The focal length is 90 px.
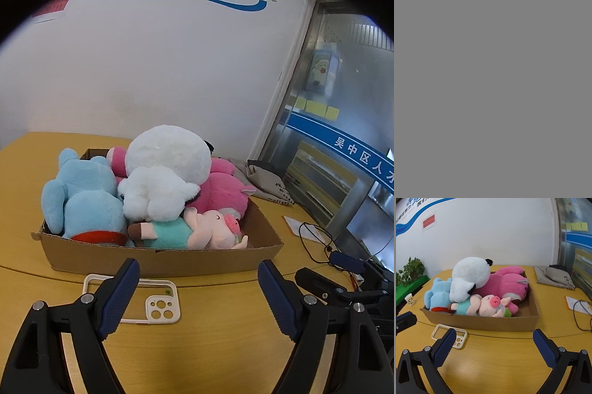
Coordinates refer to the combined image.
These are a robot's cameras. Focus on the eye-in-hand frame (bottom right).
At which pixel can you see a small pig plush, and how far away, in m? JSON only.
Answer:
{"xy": [486, 306], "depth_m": 0.265}

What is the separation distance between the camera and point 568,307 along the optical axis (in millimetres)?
346

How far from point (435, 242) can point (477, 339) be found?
1.167 metres

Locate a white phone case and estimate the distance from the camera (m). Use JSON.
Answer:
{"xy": [461, 340], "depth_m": 0.274}

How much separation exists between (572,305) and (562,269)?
43.0 cm

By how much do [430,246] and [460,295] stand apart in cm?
110.5

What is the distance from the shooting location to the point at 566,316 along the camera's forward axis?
30.8cm

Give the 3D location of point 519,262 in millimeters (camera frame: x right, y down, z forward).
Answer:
(252, -337, 875)

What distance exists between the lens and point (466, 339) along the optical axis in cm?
28.0

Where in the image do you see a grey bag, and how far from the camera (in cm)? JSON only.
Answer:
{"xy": [554, 277], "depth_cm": 52.6}

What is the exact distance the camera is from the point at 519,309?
1.241 ft

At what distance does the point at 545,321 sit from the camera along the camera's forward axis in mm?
311

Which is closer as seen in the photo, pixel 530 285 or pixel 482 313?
pixel 482 313

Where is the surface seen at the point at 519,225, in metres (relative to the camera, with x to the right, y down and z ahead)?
(0.233, -0.653, 0.652)

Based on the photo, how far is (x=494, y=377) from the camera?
0.173 m

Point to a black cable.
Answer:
[586, 312]

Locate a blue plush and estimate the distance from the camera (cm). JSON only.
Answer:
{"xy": [438, 294], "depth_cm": 32.6}

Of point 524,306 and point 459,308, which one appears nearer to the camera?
point 459,308

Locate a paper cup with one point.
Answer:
(410, 299)

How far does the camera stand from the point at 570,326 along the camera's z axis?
265 millimetres

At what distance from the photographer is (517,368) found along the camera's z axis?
188mm

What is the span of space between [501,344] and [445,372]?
204 millimetres

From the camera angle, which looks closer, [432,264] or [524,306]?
[524,306]
